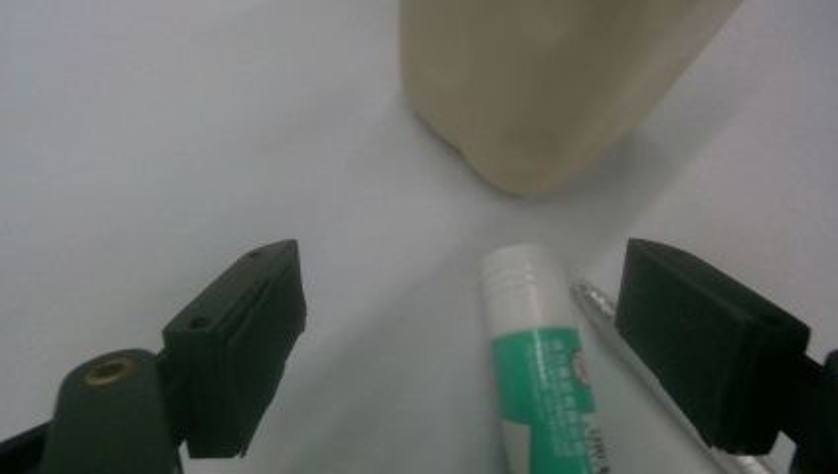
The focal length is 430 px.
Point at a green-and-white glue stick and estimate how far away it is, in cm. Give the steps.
Position in the image: (538, 372)
Edge pixels: (495, 370), (583, 355)
Size in the image = √((583 − 495)² + (370 − 355)²) = 89 px
Real size ≈ 2.4 cm
Distance = focal length × real size ÷ size in the image = 430 × 2.4 ÷ 89 = 11.6 cm
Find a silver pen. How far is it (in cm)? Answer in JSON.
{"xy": [605, 303], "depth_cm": 13.8}
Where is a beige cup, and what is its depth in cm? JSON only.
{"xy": [544, 79], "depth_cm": 10.5}
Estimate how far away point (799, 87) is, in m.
0.196
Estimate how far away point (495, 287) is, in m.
0.127
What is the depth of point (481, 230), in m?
0.155
